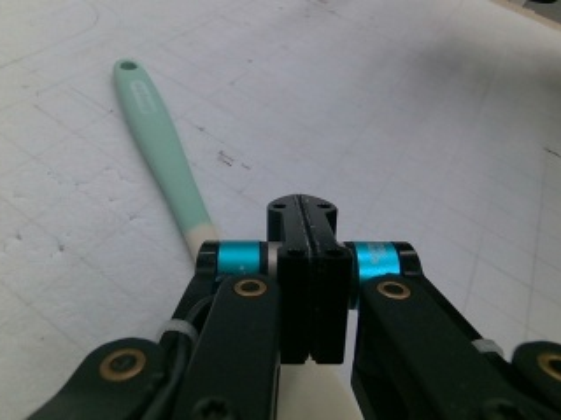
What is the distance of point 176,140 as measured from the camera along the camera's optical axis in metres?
0.160

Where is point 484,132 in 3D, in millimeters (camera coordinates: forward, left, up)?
(234, -123, 47)

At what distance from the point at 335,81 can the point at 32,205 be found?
0.174 meters

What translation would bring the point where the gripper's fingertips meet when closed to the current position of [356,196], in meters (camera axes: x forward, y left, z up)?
(0.057, -0.030, 0.013)

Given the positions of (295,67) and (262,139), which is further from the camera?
(295,67)

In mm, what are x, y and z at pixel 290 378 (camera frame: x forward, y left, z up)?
(115, -3, -51)

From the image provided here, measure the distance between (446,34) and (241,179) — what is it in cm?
25.9

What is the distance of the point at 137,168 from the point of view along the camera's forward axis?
0.495 ft

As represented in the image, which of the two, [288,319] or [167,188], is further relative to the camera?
[167,188]

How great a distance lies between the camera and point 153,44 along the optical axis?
0.685ft

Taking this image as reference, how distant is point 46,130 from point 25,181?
29 mm

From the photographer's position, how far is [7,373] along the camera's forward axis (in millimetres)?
97

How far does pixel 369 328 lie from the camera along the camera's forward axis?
66mm

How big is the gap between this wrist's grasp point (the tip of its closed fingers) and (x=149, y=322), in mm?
52

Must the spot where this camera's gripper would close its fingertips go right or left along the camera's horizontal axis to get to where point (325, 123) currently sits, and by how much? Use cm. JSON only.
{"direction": "right", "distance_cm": 1.9}

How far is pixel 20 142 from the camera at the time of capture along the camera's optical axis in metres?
0.145

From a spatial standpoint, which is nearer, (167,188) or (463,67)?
(167,188)

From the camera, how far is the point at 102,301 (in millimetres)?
115

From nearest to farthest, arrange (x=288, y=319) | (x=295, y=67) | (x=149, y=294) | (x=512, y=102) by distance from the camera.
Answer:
(x=288, y=319) < (x=149, y=294) < (x=295, y=67) < (x=512, y=102)

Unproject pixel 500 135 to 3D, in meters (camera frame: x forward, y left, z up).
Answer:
(0.236, -0.133, 0.045)

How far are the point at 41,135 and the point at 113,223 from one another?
0.054m

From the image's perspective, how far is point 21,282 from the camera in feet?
0.368

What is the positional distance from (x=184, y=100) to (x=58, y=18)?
9.5 cm

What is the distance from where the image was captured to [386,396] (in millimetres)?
66

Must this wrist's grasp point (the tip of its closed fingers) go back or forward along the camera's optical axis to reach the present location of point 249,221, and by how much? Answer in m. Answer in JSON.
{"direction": "forward", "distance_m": 0.034}

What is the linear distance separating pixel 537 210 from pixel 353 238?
11.0 cm

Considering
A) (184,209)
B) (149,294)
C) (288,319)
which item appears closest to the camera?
(288,319)
